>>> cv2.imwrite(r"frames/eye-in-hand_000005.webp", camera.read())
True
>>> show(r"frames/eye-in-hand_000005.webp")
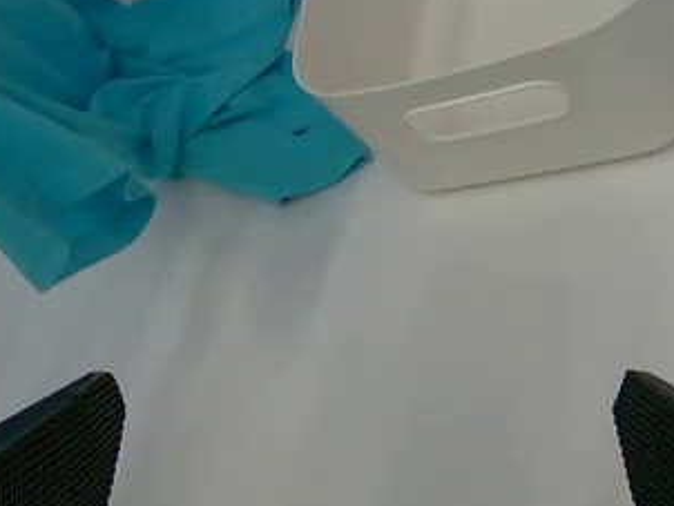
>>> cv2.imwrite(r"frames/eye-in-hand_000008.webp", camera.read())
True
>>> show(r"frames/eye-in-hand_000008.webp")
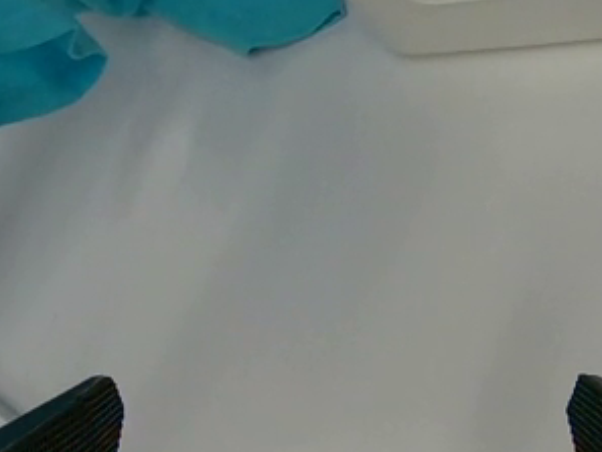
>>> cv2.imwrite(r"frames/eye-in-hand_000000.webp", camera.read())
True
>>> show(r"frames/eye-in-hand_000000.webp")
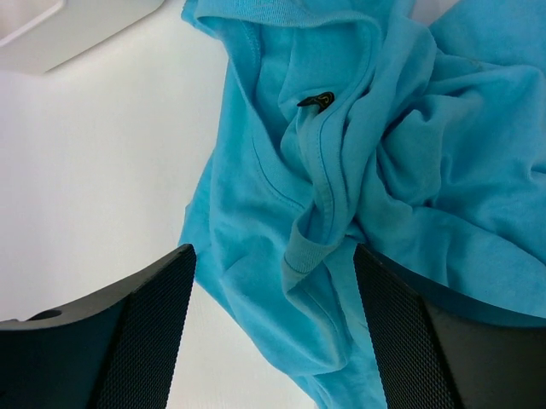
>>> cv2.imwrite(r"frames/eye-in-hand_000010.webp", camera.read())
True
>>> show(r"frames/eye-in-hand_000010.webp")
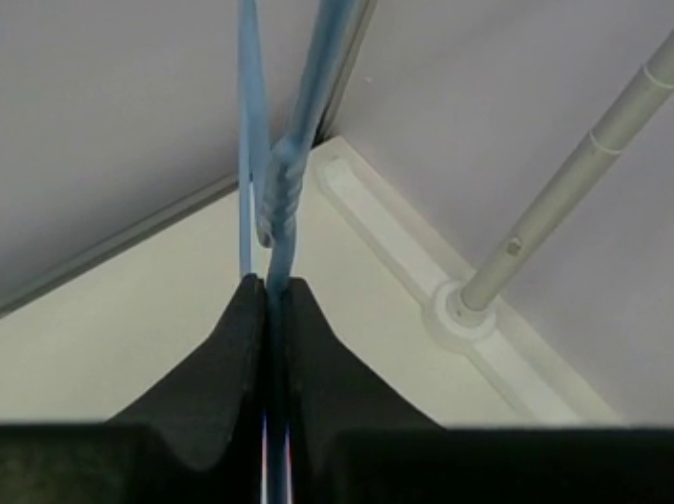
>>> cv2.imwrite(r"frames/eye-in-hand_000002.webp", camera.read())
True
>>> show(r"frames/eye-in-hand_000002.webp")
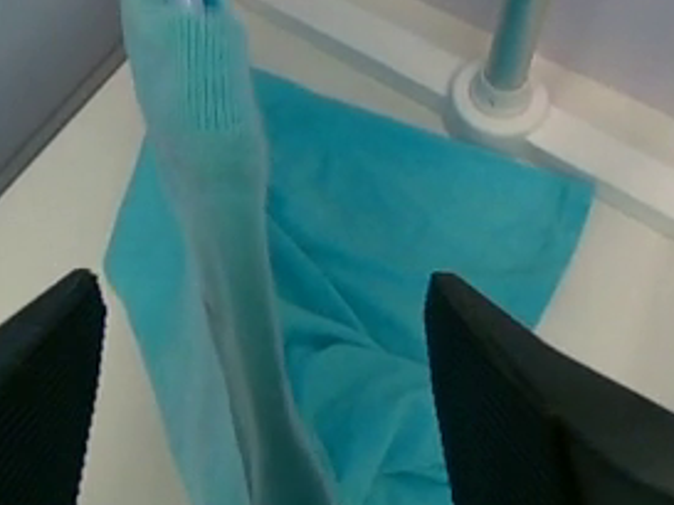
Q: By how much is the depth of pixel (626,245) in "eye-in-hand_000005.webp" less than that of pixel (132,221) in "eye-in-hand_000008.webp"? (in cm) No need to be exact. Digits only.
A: 9
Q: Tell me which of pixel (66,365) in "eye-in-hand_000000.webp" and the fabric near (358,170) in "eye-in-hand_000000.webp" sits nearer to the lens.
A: pixel (66,365) in "eye-in-hand_000000.webp"
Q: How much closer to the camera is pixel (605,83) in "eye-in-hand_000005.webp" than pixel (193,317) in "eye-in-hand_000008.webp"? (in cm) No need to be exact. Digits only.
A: 7
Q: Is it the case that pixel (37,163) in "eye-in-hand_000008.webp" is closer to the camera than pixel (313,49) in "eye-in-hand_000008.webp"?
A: nope
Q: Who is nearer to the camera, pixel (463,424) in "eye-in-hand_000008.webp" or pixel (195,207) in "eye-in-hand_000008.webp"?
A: pixel (463,424) in "eye-in-hand_000008.webp"
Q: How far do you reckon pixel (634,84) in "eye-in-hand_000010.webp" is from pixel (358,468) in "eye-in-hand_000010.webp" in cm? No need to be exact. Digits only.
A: 43
